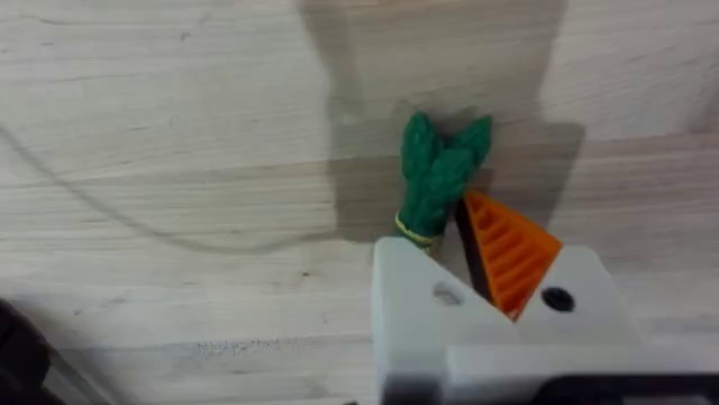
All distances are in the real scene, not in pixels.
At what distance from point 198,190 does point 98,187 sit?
0.046 m

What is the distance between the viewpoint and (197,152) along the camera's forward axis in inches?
7.04

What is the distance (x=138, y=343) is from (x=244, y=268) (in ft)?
0.320

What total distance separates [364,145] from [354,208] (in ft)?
0.110

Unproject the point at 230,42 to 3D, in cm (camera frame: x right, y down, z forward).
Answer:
(-4.7, -6.2, 15.4)

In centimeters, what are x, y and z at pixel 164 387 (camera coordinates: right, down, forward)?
(-13.1, 12.3, 27.9)

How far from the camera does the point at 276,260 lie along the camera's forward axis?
0.214 meters

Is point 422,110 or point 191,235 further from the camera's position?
point 191,235

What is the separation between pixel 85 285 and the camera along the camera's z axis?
0.733ft

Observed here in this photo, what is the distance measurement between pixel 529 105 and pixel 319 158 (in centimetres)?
9.0

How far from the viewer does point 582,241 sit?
0.680 ft

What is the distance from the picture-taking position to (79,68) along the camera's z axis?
6.24 inches

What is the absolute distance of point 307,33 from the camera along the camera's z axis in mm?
152

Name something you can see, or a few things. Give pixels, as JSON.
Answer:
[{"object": "bare white holder", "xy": [410, 298]}]

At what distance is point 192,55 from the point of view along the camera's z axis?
0.512 feet

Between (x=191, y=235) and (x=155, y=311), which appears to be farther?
(x=155, y=311)

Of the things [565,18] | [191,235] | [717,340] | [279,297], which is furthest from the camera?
[717,340]

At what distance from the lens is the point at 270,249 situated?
0.686 ft
